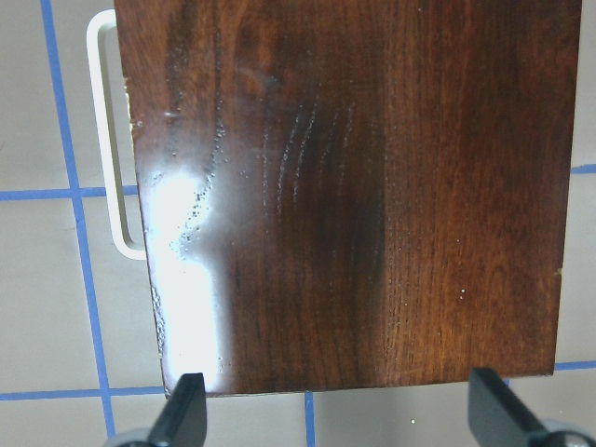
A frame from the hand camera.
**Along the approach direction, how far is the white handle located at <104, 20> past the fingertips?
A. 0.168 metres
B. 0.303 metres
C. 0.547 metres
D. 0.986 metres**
A. 0.168 metres

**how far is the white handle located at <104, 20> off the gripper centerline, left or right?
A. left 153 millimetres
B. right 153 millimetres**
A. left 153 millimetres

